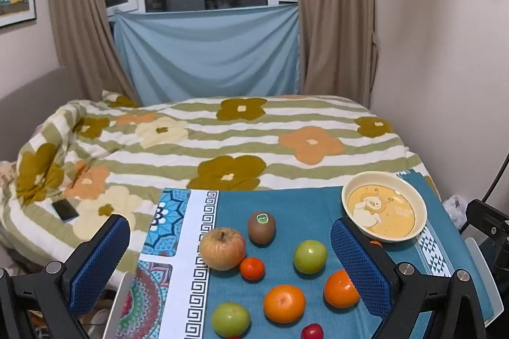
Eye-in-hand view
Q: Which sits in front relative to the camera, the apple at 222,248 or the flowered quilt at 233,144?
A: apple
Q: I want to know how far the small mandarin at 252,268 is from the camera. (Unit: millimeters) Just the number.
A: 329
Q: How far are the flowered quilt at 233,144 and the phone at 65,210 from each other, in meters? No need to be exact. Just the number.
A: 0.75
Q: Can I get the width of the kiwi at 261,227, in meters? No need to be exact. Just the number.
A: 0.05
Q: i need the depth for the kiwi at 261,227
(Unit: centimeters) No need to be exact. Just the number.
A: 39
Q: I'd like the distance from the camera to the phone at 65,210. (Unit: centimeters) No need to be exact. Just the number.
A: 71
